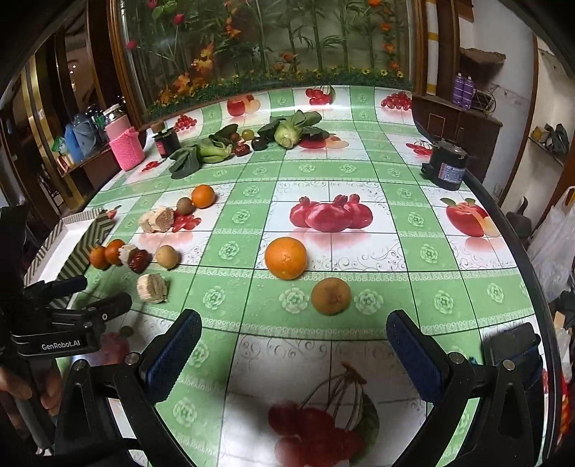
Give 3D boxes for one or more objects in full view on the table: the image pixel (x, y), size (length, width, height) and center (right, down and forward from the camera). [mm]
brown kiwi fruit: [330, 296]; [28, 22, 17]; [31, 47, 153] mm
orange fruit: [285, 257]; [31, 24, 29]; [0, 23, 173] mm

